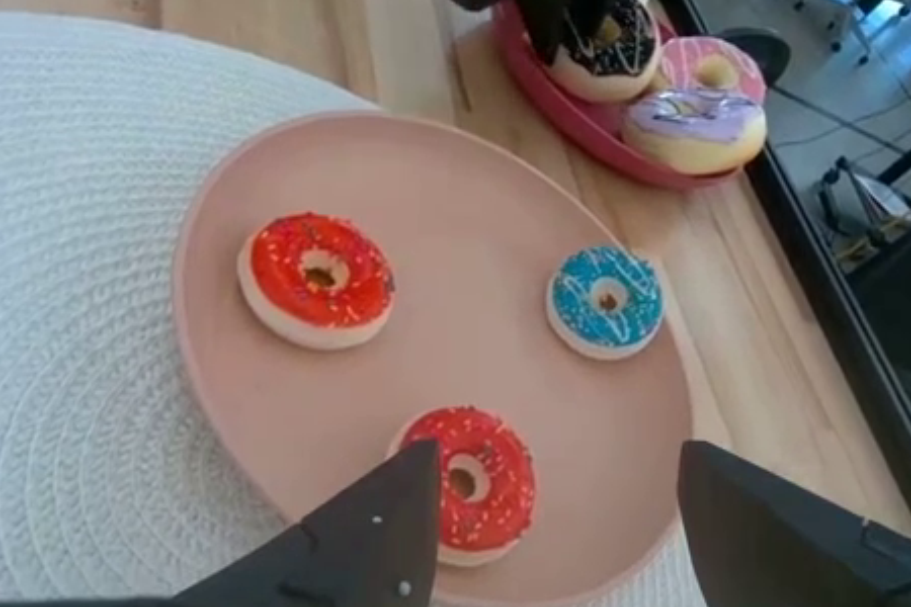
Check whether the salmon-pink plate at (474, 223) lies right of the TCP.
no
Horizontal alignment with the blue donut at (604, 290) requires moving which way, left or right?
Easy: right.
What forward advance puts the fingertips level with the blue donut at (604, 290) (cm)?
Estimated 16.8 cm.
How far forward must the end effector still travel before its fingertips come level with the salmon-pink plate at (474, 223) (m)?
Around 0.186 m forward.
